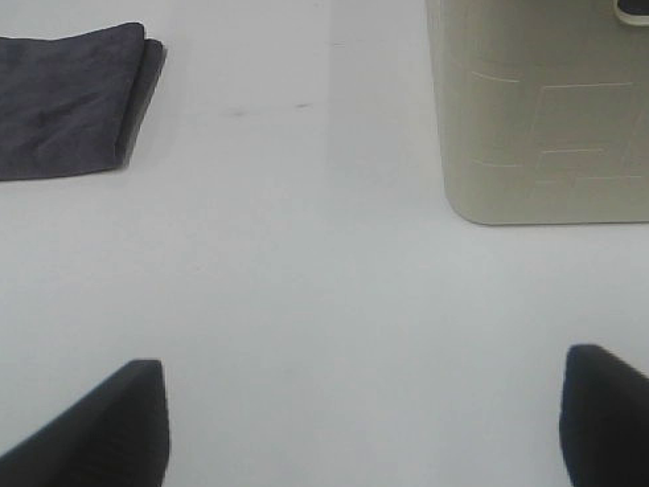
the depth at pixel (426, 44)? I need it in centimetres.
approximately 57.7 centimetres

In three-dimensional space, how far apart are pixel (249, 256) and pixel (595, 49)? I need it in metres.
approximately 0.247 metres

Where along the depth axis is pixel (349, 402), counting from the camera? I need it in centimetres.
approximately 37.6 centimetres

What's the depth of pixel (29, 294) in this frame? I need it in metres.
approximately 0.445 metres

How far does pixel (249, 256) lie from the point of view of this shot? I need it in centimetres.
approximately 44.8 centimetres

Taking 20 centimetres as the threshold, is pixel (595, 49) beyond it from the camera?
yes

